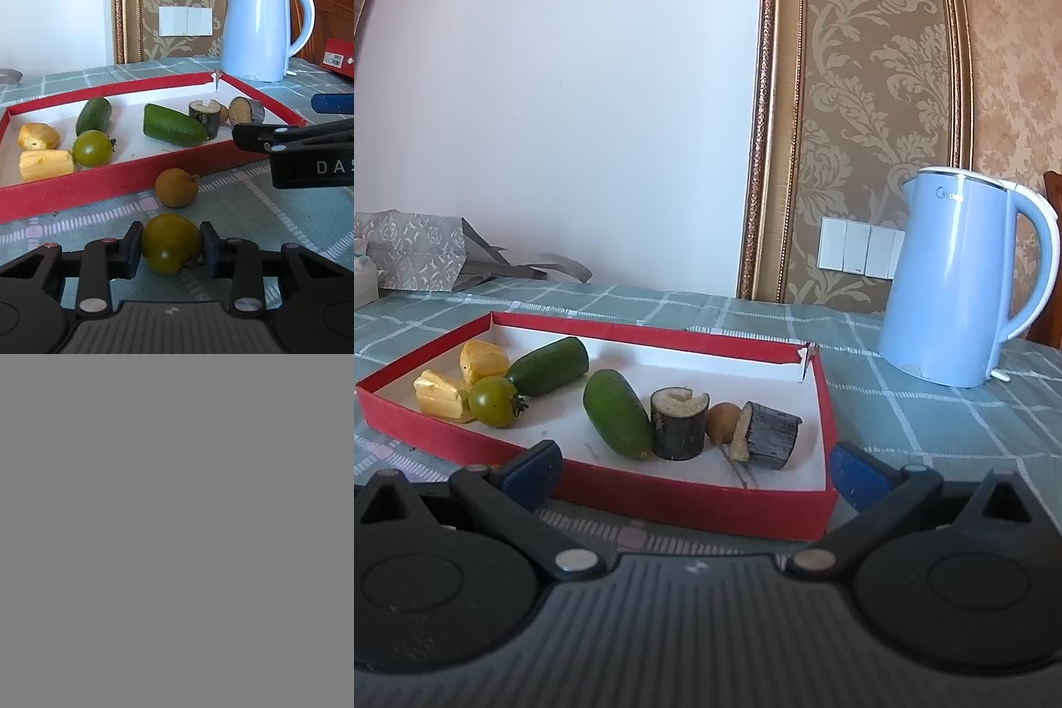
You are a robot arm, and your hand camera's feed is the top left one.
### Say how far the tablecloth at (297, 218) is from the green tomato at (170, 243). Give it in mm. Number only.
116

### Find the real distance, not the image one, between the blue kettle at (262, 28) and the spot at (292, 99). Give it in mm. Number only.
171

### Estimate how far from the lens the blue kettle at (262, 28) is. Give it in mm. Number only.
457

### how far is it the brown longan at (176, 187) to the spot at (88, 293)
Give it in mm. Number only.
128

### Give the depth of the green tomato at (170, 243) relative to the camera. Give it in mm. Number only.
129

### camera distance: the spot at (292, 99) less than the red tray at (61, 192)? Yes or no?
no

